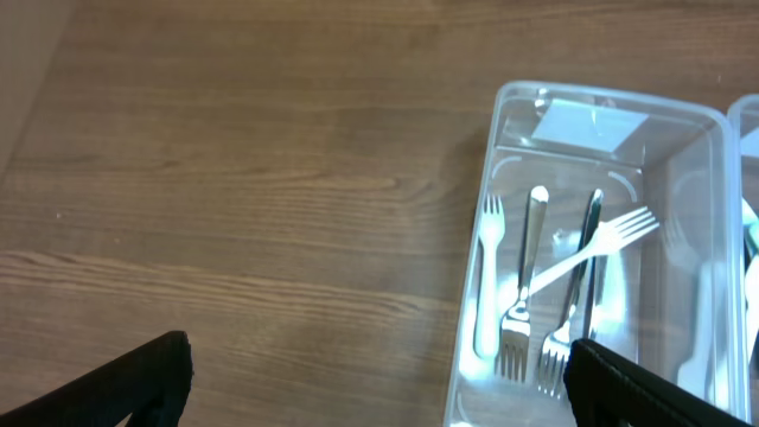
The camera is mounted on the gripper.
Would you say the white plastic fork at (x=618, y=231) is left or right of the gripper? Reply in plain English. Right!
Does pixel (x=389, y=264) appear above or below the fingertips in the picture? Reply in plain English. In the picture, pixel (x=389, y=264) is above the fingertips.
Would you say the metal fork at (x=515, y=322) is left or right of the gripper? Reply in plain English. Right!
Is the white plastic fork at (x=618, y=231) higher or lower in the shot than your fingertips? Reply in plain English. The white plastic fork at (x=618, y=231) is higher in the shot.
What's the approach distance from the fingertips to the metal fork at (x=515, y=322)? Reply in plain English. 8.3 inches.
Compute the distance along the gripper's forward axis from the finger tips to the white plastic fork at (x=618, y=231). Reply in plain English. 10.5 inches from the fingertips.
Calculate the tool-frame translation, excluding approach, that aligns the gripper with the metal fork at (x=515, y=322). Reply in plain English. Move the gripper 5.0 inches right and 7.1 inches down.
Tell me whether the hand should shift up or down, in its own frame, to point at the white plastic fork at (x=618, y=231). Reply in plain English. Go down.
